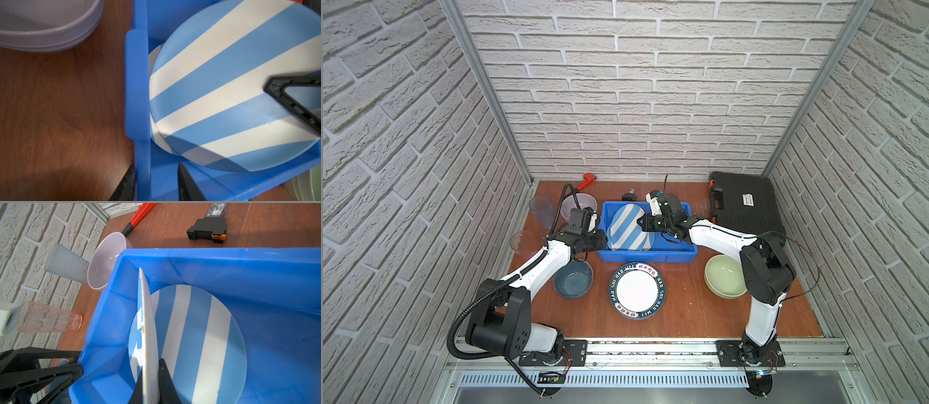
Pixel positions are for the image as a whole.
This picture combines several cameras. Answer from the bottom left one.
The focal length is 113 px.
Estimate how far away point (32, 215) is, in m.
0.398
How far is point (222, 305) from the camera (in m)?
0.169
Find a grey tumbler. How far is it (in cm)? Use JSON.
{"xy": [68, 264], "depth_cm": 32.1}
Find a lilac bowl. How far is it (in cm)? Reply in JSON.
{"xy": [106, 261], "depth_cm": 36.1}
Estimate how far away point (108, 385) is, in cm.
21.2
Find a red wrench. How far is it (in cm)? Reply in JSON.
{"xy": [141, 211], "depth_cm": 35.9}
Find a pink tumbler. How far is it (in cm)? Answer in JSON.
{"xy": [50, 316], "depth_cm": 33.9}
